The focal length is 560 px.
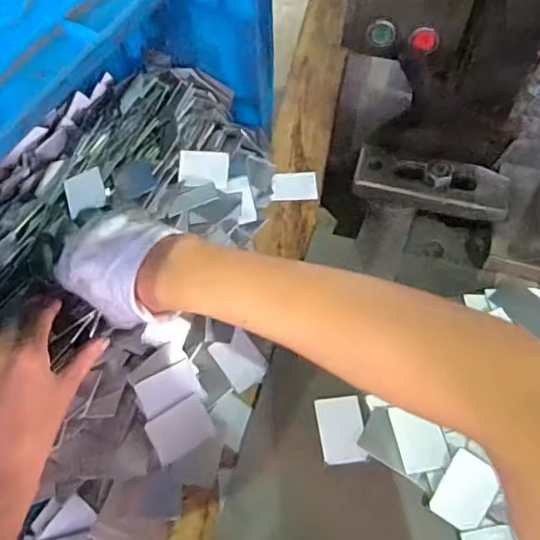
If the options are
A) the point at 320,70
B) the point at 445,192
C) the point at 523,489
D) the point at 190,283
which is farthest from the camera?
the point at 320,70

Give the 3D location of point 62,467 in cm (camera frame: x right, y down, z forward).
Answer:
(-16.4, 15.3, 44.7)

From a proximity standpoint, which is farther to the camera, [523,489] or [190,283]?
[190,283]

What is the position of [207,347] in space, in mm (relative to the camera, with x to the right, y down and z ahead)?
(-52, 63, 468)

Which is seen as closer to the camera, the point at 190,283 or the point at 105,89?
the point at 190,283

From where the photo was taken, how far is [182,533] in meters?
0.416

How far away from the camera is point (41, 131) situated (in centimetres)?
47.4

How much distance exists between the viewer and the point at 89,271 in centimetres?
36.1

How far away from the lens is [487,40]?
1.755ft

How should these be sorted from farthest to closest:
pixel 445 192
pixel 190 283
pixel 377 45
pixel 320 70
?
1. pixel 320 70
2. pixel 377 45
3. pixel 445 192
4. pixel 190 283

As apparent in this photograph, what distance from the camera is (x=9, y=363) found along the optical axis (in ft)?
1.169

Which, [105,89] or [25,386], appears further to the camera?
[105,89]

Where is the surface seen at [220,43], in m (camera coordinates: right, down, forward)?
(-0.046, -0.210, 0.493)

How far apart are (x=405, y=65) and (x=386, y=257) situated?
0.221 m

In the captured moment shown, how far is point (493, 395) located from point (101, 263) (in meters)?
0.238

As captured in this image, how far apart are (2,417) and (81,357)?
6.8 cm

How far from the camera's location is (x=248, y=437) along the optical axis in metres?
0.441

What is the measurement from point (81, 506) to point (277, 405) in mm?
170

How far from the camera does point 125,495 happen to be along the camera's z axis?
0.437 meters

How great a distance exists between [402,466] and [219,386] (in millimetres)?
149

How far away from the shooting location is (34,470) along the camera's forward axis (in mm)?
360

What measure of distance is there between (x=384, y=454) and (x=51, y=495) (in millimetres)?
259

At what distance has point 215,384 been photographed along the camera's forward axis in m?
0.460
